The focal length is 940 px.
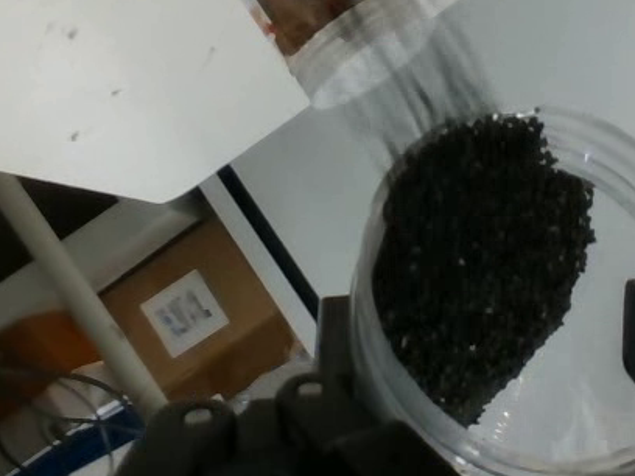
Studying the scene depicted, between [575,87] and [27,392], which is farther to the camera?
[27,392]

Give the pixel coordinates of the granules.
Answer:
[478, 255]

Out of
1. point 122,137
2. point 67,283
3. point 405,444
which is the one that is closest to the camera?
point 405,444

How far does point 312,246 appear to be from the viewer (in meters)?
1.228

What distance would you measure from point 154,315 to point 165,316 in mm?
18

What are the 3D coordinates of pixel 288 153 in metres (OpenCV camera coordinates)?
(-0.038, -0.111, 1.227)

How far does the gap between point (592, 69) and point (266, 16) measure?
29.95 inches

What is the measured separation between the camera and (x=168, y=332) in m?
1.423

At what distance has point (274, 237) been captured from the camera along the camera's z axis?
3.312 ft

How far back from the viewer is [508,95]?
3.633 ft

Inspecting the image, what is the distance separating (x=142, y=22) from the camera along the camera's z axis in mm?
520

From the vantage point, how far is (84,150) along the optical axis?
0.638m

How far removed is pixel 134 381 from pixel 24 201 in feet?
0.926

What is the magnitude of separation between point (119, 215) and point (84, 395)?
24.8 cm

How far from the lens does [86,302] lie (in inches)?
48.69

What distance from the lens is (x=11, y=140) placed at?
55.6cm

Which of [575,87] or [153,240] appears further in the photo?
[153,240]

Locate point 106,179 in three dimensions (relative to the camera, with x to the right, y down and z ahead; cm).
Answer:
(-15.9, -4.4, 71.9)
